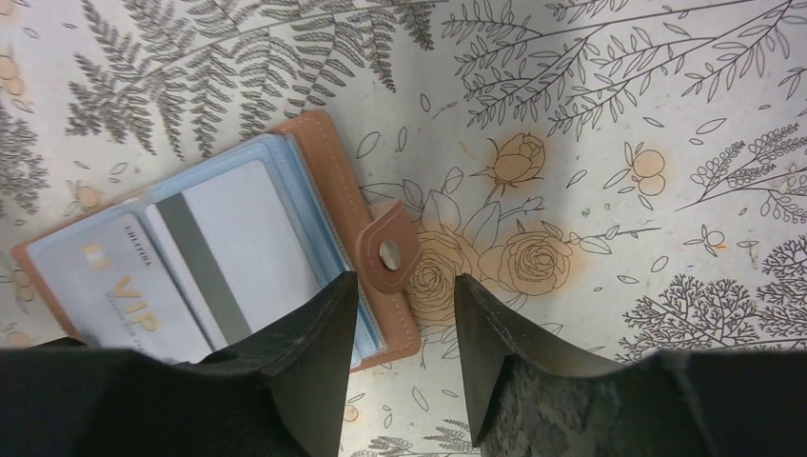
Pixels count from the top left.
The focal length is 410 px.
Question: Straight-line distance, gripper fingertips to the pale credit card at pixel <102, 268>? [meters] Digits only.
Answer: 0.131

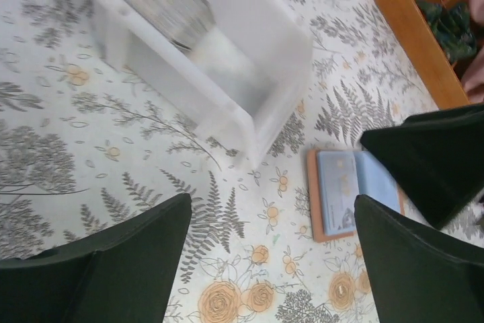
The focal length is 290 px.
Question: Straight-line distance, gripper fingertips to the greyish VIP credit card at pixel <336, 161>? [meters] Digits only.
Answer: 0.202

